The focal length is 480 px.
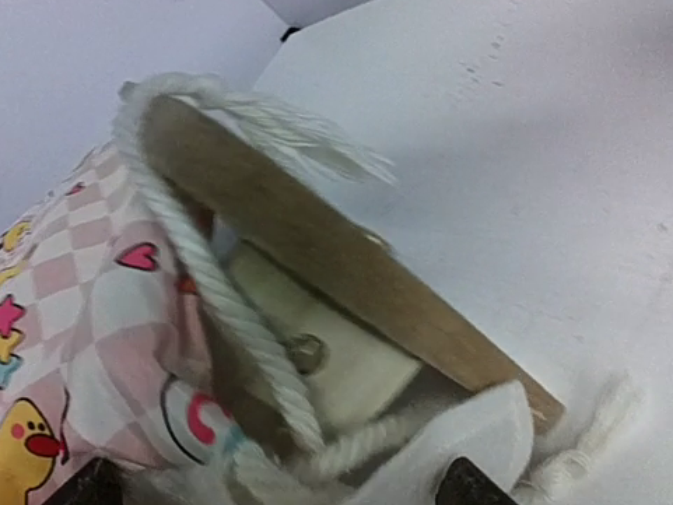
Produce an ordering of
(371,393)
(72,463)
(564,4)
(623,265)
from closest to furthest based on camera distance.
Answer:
(72,463), (371,393), (623,265), (564,4)

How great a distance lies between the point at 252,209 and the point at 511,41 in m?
0.265

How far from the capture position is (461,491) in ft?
0.273

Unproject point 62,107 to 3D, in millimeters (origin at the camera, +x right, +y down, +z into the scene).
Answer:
(-354, -191, 532)

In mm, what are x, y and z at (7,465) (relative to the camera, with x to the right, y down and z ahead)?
(-72, 48, 81)

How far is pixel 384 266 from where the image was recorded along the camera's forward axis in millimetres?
94

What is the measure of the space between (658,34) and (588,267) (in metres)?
0.139

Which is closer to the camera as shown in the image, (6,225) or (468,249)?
(468,249)

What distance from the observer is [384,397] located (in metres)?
0.107

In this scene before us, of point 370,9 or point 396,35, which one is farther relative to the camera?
point 370,9

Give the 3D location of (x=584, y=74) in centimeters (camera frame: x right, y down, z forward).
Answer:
(13.3, -9.2, 22.0)

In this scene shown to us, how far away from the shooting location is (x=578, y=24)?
0.788 ft

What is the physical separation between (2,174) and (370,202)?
1.637 feet

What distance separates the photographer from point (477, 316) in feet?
0.643

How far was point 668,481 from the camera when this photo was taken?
4.33 inches

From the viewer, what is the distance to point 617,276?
6.27 inches

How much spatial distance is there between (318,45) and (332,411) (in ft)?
1.676

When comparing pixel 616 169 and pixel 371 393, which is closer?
pixel 371 393

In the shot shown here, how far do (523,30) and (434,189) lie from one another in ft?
0.430

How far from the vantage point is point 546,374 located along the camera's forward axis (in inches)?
6.33

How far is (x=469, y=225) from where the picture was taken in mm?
226

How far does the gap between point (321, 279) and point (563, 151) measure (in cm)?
16.8

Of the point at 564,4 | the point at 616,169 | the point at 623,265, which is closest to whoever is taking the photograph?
the point at 623,265
